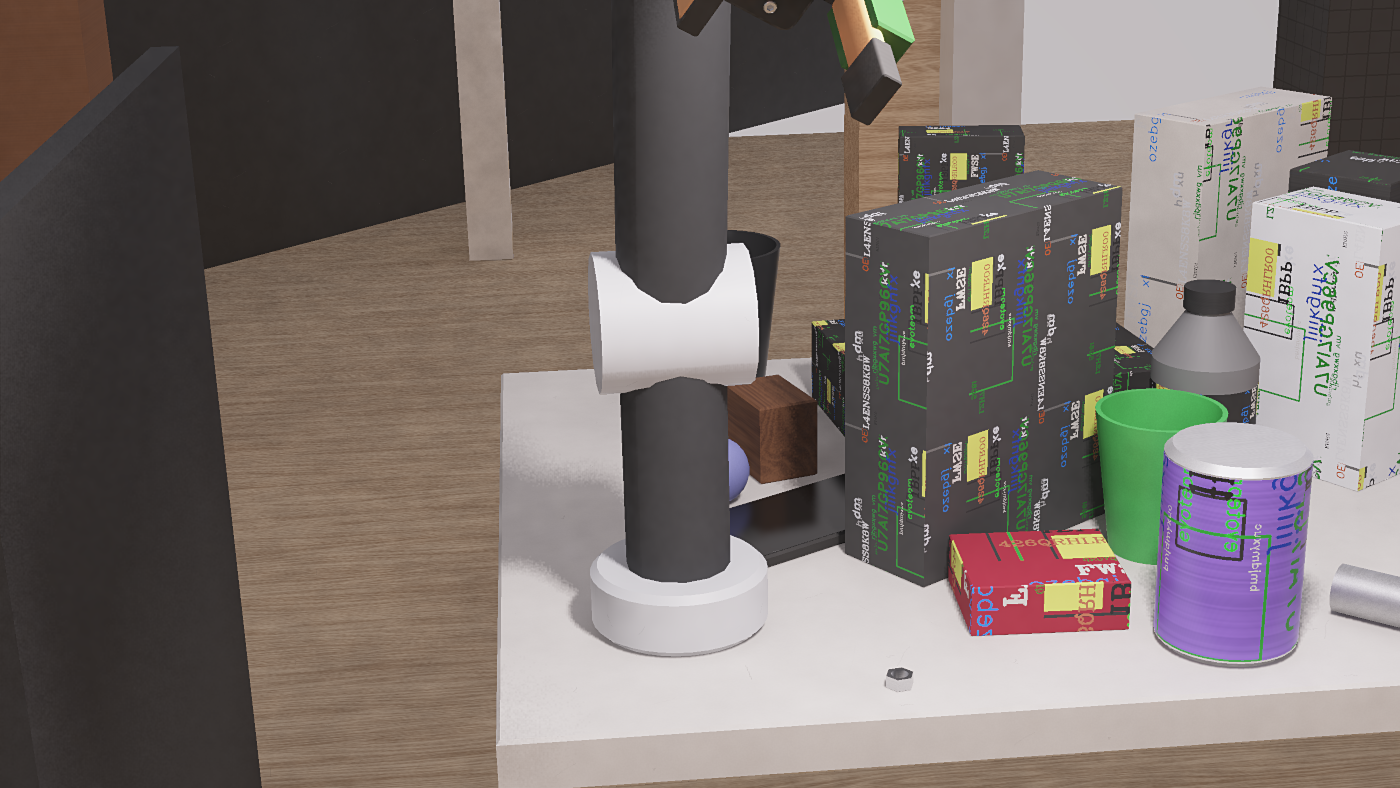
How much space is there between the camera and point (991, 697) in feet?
3.186

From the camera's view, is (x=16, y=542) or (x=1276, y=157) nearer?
(x=16, y=542)

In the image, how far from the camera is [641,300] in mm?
970

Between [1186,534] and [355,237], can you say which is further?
[355,237]

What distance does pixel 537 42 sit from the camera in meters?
5.120

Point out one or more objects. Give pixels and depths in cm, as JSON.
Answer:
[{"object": "nut", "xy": [899, 679], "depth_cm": 97.7}, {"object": "can", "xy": [1232, 543], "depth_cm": 97.0}]

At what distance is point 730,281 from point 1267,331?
1.430 feet

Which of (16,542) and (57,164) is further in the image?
(57,164)

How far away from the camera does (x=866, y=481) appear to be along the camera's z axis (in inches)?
43.73

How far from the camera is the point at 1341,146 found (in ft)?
8.062

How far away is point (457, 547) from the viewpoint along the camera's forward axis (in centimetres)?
291.8

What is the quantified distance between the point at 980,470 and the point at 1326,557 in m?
0.211

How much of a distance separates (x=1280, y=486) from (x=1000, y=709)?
178 millimetres

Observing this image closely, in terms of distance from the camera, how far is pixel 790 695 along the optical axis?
978mm

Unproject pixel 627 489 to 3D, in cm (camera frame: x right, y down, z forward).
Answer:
(-3.8, 5.1, 102.6)

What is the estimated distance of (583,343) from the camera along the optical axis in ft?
12.672

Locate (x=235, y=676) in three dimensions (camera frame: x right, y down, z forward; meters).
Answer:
(-0.356, 0.217, 1.483)
